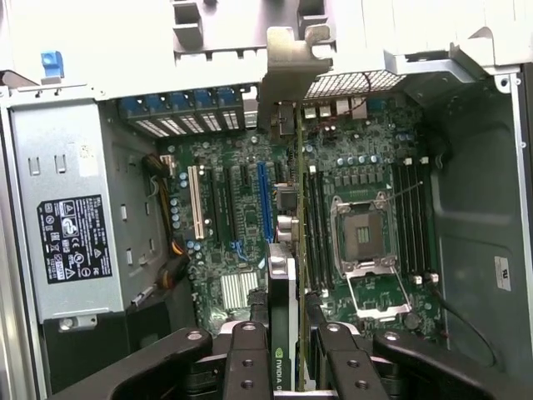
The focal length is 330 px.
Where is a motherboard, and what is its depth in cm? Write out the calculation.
Pixel: (365, 154)
Endpoints: (176, 238), (431, 215)
Span in the image = sqrt((431 - 176)**2 + (238 - 215)**2) = 256 px
Real span ~ 31.5 cm
Depth = focal length * real span / span in the image = 330 * 31.5 / 256 = 40.6 cm
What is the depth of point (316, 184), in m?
0.40
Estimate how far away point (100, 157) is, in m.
0.25
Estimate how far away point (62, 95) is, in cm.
24.6
